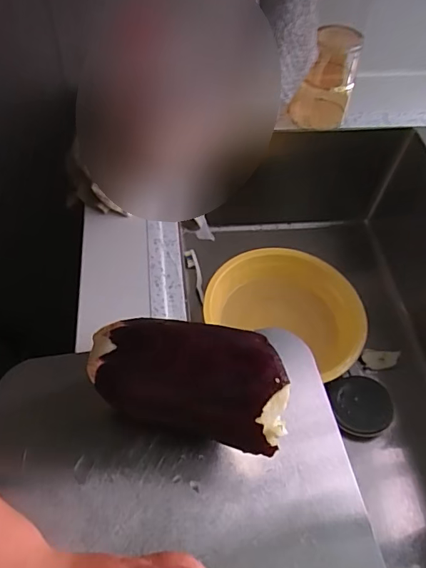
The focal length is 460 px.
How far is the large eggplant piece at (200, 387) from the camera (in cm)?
38.0
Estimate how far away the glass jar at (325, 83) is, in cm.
62.9
